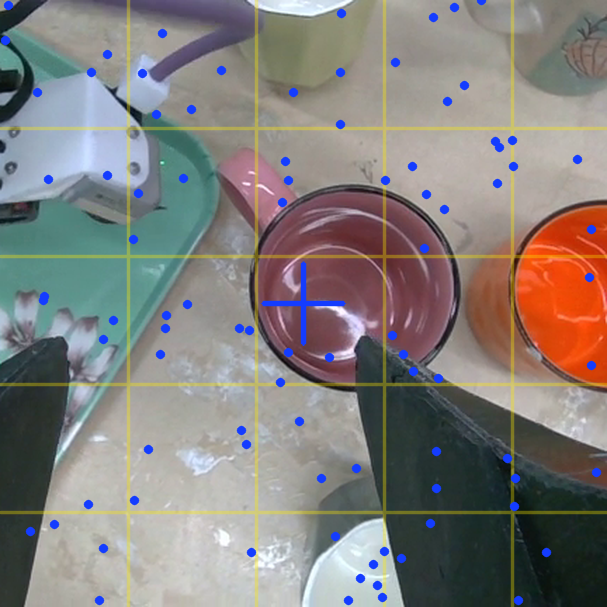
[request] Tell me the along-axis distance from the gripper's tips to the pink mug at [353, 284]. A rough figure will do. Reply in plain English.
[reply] Close to 16 cm.
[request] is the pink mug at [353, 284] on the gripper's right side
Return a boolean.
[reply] True
